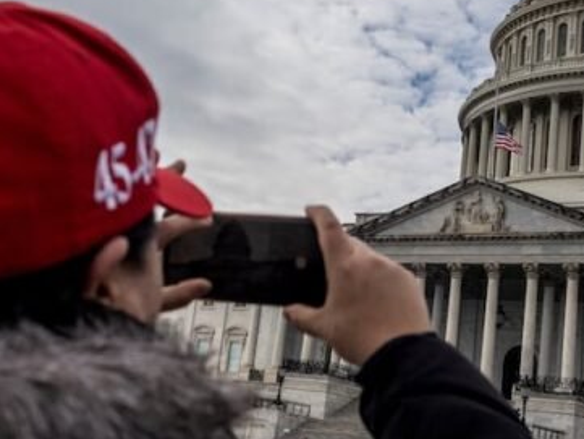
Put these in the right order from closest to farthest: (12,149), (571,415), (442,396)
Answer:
(12,149) < (442,396) < (571,415)

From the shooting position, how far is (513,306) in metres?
61.8

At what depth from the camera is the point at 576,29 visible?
73.1 meters

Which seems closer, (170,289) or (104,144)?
(104,144)

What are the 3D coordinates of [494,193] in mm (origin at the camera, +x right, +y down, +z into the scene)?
(11551, -1516, 57999)

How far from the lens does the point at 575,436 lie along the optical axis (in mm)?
48680

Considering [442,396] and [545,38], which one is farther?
[545,38]

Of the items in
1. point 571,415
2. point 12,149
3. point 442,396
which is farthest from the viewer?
point 571,415

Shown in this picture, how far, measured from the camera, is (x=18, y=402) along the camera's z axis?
4.70 ft

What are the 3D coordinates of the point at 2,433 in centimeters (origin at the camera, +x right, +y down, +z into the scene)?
(-40, 30, 141)

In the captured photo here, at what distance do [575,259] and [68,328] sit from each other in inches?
2205

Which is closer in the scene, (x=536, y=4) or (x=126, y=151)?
(x=126, y=151)

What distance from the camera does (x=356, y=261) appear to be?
2.14 m

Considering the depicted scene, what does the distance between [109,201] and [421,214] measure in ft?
195

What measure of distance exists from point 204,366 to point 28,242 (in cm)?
36

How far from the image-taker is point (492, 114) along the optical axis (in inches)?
2978

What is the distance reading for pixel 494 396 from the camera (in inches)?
78.5

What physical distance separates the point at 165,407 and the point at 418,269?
5889 cm

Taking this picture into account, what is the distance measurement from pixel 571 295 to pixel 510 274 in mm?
4635

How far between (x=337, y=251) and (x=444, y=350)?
304mm

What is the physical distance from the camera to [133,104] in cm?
184

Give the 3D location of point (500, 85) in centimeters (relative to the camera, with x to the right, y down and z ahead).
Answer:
(1529, -988, 7383)

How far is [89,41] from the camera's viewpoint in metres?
1.83
